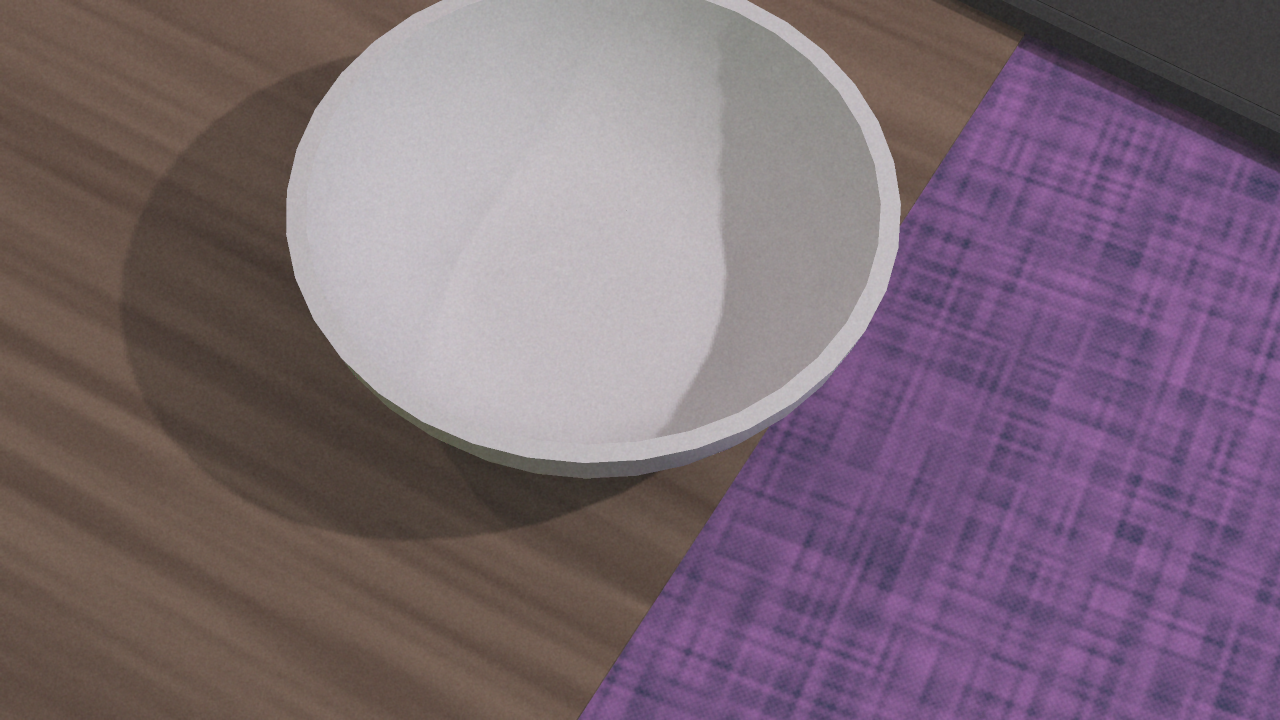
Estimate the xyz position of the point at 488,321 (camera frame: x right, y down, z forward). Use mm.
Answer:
(-24, -6, 372)

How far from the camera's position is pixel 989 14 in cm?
41.1

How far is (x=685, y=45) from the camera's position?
0.38 metres

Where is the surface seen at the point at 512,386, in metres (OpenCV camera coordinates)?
(-0.020, 0.004, 0.366)

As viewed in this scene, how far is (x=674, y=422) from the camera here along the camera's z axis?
0.36 meters

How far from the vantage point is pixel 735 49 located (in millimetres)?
379

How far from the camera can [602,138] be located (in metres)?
0.39

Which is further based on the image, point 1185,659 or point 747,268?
point 747,268

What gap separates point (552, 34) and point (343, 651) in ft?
0.35

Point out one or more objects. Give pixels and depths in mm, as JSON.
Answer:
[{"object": "bowl", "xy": [593, 226], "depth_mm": 383}]

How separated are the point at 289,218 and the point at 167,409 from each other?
3.9cm

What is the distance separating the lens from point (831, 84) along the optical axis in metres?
0.37

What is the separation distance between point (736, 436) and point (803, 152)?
0.06 m

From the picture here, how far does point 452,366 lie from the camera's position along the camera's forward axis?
366 millimetres

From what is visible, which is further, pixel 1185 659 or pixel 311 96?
pixel 311 96

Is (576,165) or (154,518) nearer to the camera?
(154,518)

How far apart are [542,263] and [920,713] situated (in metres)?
0.09

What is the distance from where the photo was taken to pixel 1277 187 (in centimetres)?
39.5
